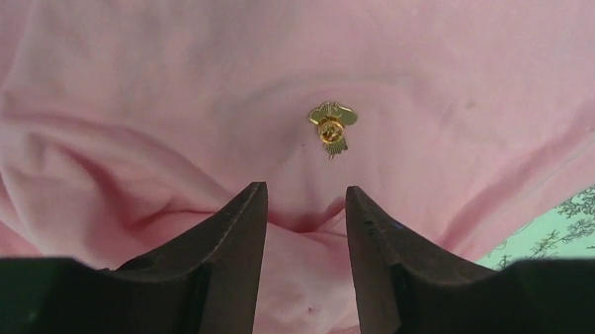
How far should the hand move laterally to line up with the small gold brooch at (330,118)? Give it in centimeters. right: 1.1 cm
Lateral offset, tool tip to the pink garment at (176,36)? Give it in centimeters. left: 5.2 cm
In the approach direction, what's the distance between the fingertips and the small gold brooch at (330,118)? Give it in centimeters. 4.3 cm
